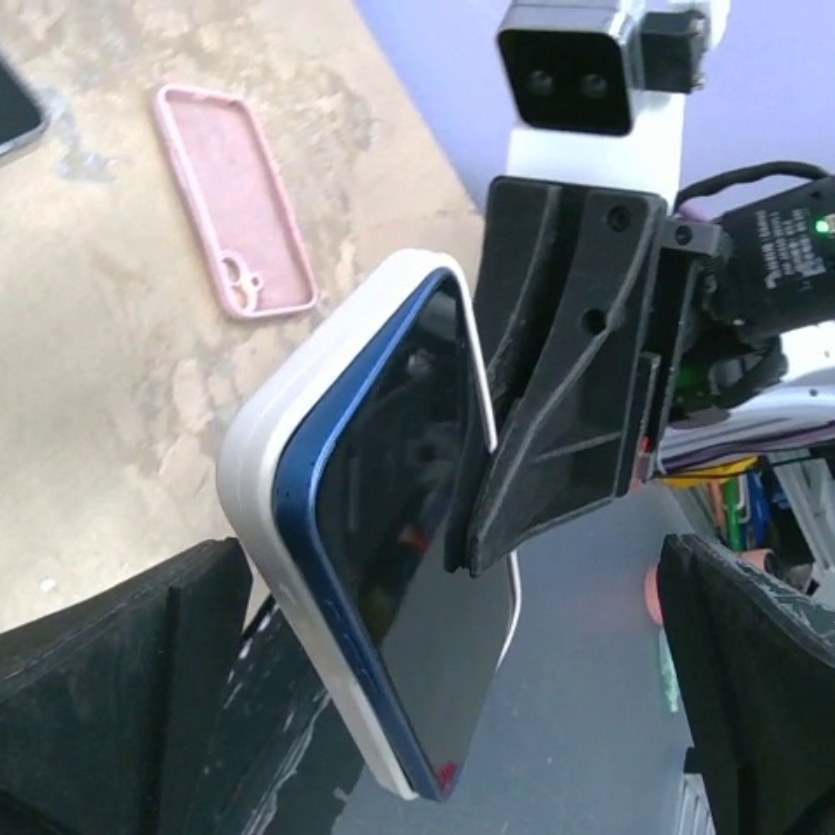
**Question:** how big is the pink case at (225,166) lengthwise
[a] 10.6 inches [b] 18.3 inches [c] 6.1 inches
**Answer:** [c] 6.1 inches

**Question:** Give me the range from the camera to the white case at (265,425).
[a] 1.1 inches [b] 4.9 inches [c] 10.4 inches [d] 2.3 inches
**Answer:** [b] 4.9 inches

